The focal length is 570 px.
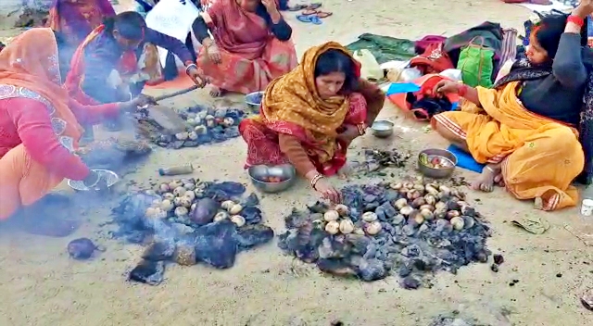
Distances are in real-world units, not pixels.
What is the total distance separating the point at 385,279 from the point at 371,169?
131 cm

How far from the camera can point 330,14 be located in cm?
855

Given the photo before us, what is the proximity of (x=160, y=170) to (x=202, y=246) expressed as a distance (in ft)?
3.70

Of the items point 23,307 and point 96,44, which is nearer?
point 23,307

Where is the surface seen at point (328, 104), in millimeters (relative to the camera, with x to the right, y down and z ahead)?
(215, -397, 3832)

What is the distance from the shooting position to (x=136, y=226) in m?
3.48

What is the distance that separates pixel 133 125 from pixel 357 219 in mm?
2319

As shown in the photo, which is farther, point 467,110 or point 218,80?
point 218,80

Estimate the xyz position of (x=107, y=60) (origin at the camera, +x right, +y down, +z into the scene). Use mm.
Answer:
(-1577, -856, 4754)

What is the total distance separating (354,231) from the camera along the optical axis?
3379 mm

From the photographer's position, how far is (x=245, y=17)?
555cm

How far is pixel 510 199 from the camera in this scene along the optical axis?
3.90 meters

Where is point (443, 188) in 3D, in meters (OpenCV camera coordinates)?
(0.99, 0.17, 3.84)

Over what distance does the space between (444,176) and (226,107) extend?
224cm

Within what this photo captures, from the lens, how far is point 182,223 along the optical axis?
3.48 meters

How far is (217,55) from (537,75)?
9.67ft

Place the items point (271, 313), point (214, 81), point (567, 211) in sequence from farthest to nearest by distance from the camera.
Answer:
point (214, 81) > point (567, 211) > point (271, 313)

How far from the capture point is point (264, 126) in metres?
4.04

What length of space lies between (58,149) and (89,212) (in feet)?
1.76

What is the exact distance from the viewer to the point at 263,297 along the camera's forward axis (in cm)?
296

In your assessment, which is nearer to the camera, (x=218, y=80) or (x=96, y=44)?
(x=96, y=44)

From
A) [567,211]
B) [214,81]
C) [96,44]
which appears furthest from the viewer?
[214,81]

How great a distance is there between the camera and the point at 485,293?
118 inches
